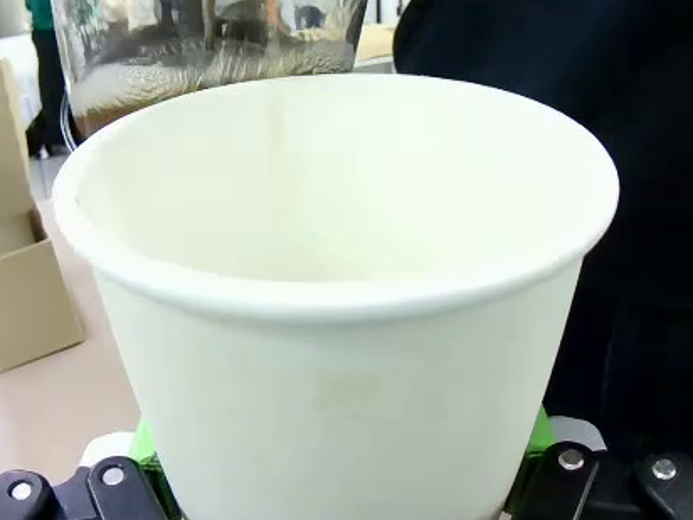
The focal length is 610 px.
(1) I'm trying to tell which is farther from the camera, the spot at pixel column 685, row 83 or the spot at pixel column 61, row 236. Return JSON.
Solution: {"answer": "spot at pixel column 61, row 236"}
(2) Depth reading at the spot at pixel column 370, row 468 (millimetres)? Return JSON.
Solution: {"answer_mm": 78}
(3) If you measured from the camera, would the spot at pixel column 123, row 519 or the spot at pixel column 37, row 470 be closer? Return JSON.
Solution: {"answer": "spot at pixel column 123, row 519"}
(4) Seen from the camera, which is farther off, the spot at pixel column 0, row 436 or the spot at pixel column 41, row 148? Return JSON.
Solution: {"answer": "spot at pixel column 41, row 148"}
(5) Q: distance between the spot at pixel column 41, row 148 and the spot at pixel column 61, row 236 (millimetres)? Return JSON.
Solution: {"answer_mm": 4153}
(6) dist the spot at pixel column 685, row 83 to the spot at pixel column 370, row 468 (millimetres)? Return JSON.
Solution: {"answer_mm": 228}
